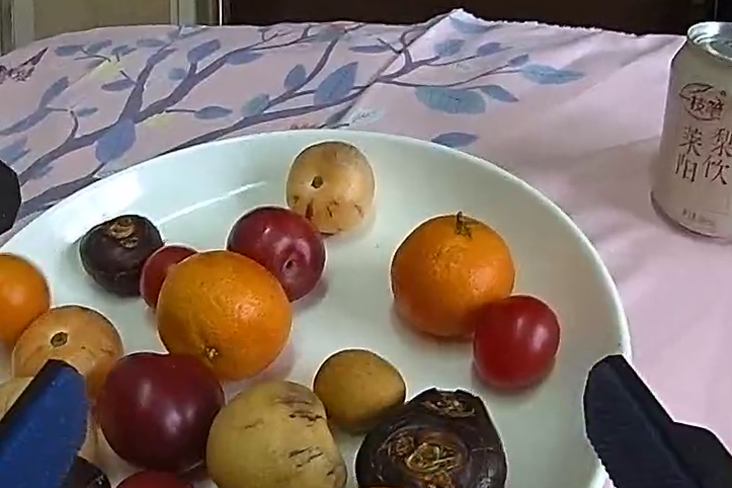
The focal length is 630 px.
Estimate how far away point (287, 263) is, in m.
0.234
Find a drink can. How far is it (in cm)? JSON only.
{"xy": [730, 99], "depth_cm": 22.2}
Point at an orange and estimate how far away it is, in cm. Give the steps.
Pixel: (224, 310)
Opposite edges: (165, 280), (284, 346)
Size in pixels = sqrt((284 - 165)**2 + (346 - 280)**2) = 136 px
Actual size ~ 4.6 cm
Distance from the camera = focal length * actual size / size in pixels = 630 * 4.6 / 136 = 21.3 cm
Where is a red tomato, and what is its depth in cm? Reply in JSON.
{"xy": [516, 332], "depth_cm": 19.2}
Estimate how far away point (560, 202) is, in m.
0.294
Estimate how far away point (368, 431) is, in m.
0.183
